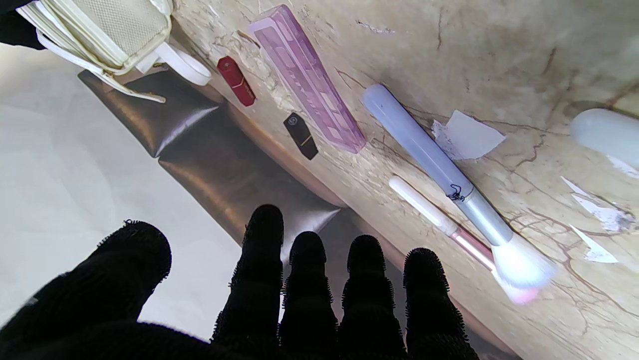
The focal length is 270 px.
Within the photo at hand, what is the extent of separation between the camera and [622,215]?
0.102 m

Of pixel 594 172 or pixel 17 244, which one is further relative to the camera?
pixel 17 244

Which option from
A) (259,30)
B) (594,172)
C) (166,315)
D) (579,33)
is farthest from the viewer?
(166,315)

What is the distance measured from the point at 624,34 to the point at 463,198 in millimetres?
105

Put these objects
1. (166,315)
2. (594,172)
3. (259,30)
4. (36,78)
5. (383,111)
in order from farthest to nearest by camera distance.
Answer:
(36,78)
(166,315)
(259,30)
(383,111)
(594,172)

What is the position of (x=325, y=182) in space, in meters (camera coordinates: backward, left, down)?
(-0.573, -0.028, -0.014)

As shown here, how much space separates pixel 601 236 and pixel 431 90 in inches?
3.89

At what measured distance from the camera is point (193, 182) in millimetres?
610

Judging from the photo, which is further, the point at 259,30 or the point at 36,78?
the point at 36,78

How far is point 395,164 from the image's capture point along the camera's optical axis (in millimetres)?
225

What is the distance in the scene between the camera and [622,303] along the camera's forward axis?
0.142 m

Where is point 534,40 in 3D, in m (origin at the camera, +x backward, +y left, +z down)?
(-0.079, -0.065, -0.044)

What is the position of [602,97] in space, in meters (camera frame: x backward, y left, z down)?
(-0.077, -0.084, -0.027)

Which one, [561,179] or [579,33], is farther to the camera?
[561,179]

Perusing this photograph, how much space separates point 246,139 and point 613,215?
618mm

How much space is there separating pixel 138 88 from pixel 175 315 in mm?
561

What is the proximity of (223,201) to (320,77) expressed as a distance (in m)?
0.465

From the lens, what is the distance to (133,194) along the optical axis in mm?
603

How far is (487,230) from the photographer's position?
0.539 ft

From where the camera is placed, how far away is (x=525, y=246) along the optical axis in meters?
0.164

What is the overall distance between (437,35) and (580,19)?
4.3 cm

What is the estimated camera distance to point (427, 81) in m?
0.124

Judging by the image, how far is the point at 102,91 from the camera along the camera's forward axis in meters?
0.699
